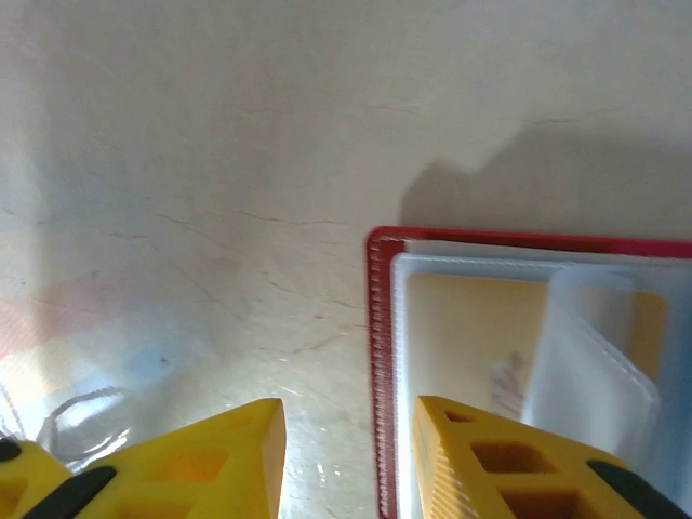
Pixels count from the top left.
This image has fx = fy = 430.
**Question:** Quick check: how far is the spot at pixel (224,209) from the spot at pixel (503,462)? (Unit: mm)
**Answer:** ~120 mm

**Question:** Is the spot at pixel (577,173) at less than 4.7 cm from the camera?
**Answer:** nope

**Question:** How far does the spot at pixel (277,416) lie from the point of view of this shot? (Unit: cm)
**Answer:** It's 8.4 cm away.

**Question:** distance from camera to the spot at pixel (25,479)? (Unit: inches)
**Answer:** It's roughly 3.8 in from the lens.

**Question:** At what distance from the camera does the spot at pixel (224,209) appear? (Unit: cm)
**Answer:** Estimated at 15.4 cm.

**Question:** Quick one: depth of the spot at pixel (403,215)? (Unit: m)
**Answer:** 0.117 m from the camera.

